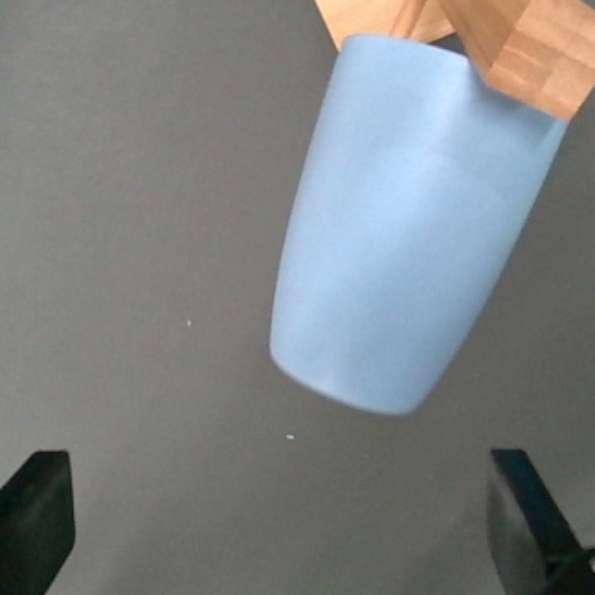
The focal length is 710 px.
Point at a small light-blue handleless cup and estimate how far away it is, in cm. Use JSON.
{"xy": [425, 166], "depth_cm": 20.5}
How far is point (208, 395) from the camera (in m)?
0.675
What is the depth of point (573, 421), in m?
0.668
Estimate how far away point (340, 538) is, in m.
0.764
